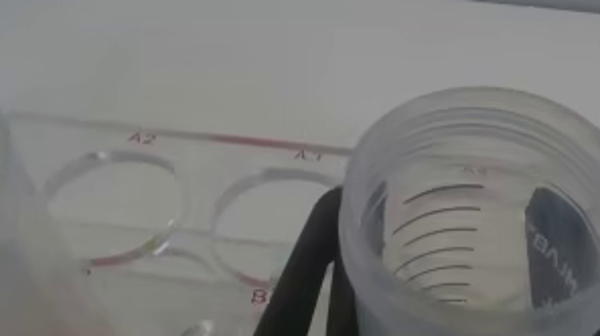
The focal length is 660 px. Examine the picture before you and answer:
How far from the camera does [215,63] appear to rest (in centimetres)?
30.3

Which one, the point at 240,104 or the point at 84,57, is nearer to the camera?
the point at 240,104

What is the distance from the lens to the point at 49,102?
0.963 feet

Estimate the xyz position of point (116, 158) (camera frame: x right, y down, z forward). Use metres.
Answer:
(-0.069, -0.003, 0.266)

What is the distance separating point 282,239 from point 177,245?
36mm

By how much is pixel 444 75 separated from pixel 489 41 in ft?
0.106

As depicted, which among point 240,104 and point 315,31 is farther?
point 315,31

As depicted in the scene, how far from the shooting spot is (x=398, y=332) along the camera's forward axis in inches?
3.24

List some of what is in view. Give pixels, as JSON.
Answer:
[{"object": "clear tube rack", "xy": [258, 199]}]

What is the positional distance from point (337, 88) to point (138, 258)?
0.108 meters

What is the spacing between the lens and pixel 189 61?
1.001ft

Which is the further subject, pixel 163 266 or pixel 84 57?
pixel 84 57

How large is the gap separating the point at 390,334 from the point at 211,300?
0.134 meters

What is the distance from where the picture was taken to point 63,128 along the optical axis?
28.1 centimetres

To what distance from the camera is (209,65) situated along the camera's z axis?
0.990 feet

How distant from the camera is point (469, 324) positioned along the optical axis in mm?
77

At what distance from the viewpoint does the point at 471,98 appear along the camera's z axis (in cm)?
10.4

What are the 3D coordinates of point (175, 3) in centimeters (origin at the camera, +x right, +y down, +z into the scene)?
(-5.7, -7.8, 33.5)
